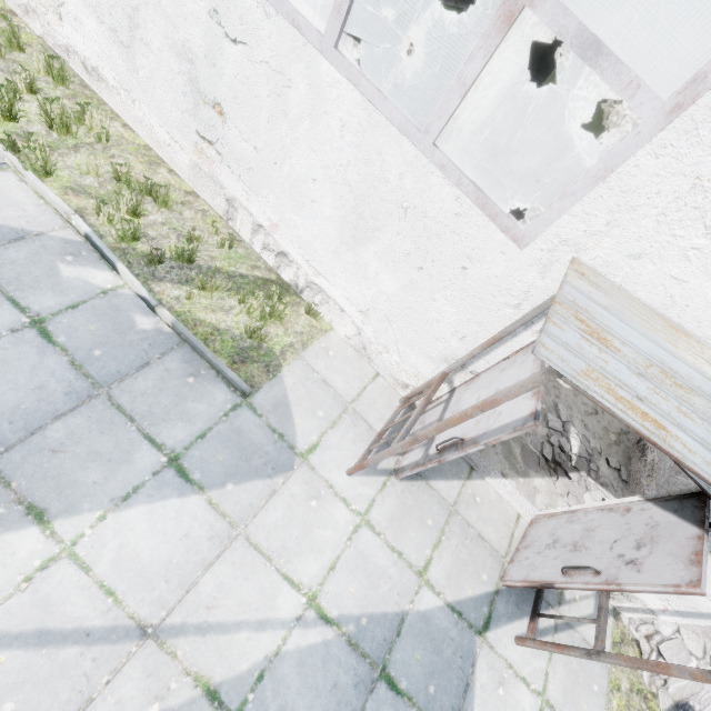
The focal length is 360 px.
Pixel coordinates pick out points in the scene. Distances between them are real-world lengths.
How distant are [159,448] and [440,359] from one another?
337 centimetres

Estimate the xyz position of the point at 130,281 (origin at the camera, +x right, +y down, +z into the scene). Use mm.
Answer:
(-2650, -870, 4188)

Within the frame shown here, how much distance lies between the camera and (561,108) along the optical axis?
28.6 ft

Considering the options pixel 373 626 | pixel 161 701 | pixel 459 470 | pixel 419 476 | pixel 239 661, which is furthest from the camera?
pixel 459 470

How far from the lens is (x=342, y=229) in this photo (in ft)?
14.2

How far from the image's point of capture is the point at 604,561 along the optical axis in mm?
3760

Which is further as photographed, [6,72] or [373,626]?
[6,72]

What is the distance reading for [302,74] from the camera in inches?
141

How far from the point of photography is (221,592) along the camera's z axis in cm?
331

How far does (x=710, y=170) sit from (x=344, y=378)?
4024 mm

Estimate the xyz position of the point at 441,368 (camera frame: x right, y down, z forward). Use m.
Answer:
(1.13, 0.17, 4.67)

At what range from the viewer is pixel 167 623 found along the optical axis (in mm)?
3045

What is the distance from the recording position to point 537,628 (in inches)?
181

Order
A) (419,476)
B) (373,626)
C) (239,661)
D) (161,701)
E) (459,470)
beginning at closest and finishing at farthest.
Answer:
(161,701), (239,661), (373,626), (419,476), (459,470)

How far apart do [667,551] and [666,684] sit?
140 inches

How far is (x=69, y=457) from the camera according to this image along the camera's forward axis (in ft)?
10.7

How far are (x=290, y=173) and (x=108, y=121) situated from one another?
10.3ft

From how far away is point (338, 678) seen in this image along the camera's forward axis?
341cm

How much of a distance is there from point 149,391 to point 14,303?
1.58m

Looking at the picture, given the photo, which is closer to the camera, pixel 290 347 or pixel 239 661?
pixel 239 661

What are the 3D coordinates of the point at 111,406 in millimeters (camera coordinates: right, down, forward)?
(-2481, 514, 3617)

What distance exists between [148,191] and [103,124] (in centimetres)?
116

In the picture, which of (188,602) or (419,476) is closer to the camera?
(188,602)
